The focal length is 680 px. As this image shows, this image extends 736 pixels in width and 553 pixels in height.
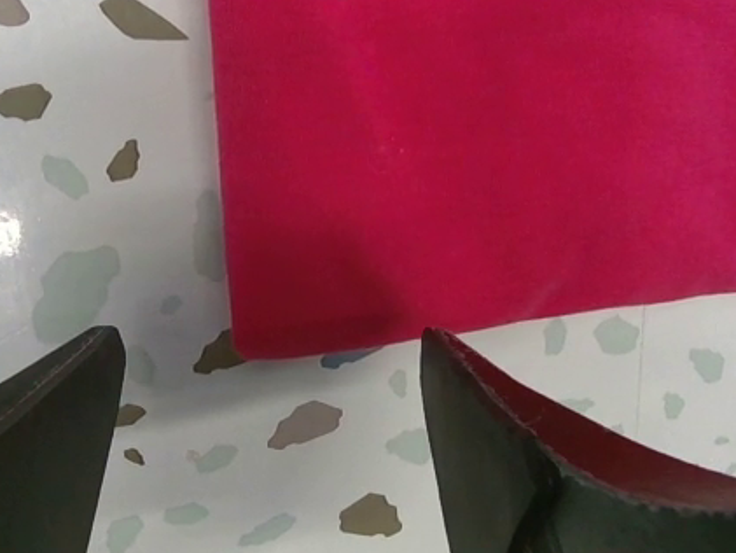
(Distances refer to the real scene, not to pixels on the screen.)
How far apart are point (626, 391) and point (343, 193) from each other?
0.368 feet

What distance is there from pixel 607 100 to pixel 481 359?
81mm

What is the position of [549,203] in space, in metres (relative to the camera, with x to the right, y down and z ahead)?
(0.046, -0.019, 0.177)

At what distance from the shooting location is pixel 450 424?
0.416 feet

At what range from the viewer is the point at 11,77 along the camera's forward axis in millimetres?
135

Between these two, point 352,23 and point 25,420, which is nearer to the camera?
point 25,420

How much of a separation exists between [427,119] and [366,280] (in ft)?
0.134

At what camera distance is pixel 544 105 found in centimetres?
16.5

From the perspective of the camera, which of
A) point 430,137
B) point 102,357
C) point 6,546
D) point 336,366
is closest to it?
point 6,546

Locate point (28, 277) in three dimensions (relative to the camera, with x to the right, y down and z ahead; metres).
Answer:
(-0.078, 0.000, 0.150)

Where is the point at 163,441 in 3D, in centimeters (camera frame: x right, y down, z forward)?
(-5.3, 4.3, 17.5)

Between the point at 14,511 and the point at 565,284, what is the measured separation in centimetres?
14.3

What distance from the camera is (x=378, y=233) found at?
0.164 metres

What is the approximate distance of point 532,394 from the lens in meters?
0.109

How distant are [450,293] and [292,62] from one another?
0.070 m

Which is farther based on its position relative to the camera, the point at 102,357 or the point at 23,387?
the point at 102,357

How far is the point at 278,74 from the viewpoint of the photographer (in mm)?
143

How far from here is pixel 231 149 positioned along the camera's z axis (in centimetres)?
14.8

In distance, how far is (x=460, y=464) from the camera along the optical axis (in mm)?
120

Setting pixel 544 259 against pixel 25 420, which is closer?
pixel 25 420

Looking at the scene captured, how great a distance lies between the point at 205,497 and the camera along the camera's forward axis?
0.603 feet

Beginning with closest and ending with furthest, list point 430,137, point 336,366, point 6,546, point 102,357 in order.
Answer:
1. point 6,546
2. point 102,357
3. point 430,137
4. point 336,366

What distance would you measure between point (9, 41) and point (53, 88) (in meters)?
0.013
